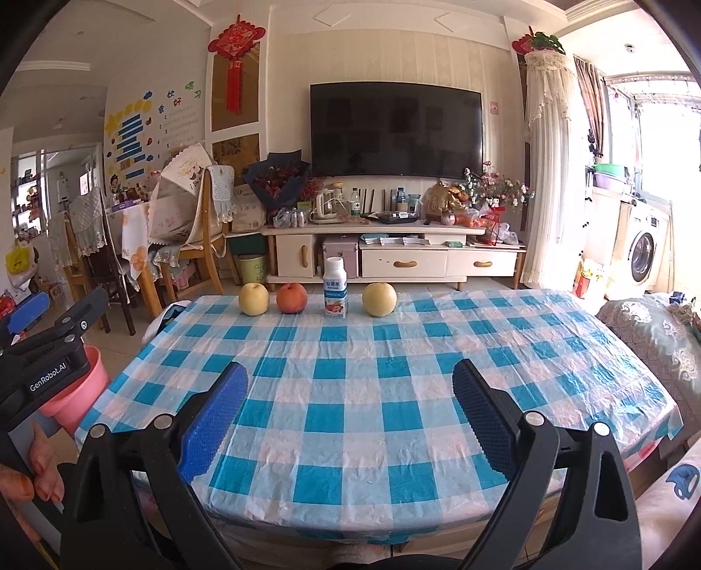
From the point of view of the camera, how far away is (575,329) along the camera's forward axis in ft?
1.67

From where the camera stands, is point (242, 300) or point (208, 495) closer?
point (208, 495)

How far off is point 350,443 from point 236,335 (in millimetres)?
365

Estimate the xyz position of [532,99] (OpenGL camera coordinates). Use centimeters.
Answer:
(124.1, 131.5, -118.6)

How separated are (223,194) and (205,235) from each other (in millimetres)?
286

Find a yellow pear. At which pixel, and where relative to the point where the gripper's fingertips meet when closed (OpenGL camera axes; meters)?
(253, 298), offset (-0.236, 0.016, -0.481)

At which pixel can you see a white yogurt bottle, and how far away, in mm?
(335, 287), 595 mm

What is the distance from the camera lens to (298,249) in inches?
66.31

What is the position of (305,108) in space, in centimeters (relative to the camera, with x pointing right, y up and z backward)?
(-33.1, 128.8, -157.5)

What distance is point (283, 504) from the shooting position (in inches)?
9.02

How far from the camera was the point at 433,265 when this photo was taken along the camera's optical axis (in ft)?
5.54

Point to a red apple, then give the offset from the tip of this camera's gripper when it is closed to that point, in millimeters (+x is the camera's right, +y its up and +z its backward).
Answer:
(292, 297), offset (-143, 20, -496)

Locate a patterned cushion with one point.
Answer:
(649, 333)

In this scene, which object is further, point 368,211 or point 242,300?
point 368,211

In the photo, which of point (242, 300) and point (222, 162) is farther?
point (222, 162)

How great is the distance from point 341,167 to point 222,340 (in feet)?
4.99

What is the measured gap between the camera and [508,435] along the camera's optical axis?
0.06 m

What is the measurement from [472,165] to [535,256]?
786 millimetres

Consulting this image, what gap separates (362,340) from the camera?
0.54m

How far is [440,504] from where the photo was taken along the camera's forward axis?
0.22 m

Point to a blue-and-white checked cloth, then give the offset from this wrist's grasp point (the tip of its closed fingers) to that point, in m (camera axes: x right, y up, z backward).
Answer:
(373, 395), offset (0.031, -0.128, -0.271)

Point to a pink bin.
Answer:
[81, 390]

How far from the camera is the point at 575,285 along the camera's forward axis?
5.271ft
